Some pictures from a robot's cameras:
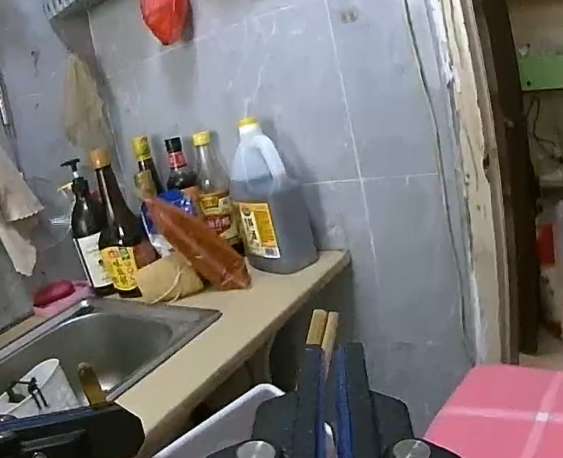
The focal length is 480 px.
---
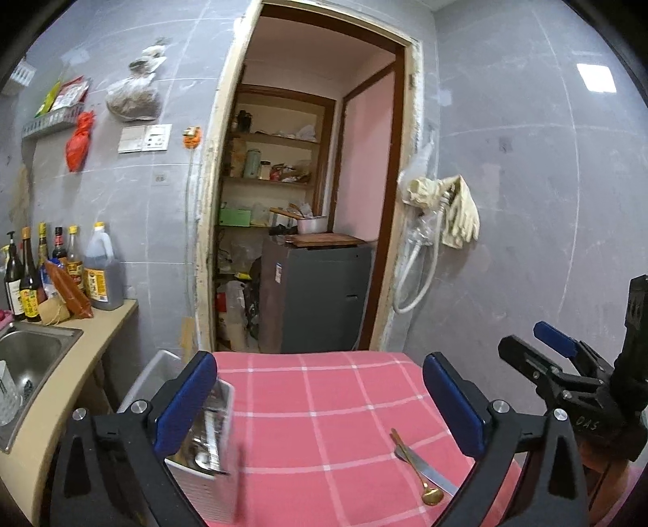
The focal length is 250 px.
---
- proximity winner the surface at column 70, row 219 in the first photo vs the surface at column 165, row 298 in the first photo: surface at column 165, row 298 in the first photo
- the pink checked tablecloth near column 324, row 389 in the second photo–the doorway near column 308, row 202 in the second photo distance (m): 1.868
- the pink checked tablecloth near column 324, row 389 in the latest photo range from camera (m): 0.422
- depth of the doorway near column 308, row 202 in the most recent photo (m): 2.068
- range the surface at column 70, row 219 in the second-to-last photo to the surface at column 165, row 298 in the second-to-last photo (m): 0.294
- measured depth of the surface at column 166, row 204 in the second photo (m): 0.606
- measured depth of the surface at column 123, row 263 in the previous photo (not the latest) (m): 0.799
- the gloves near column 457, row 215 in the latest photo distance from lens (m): 0.697
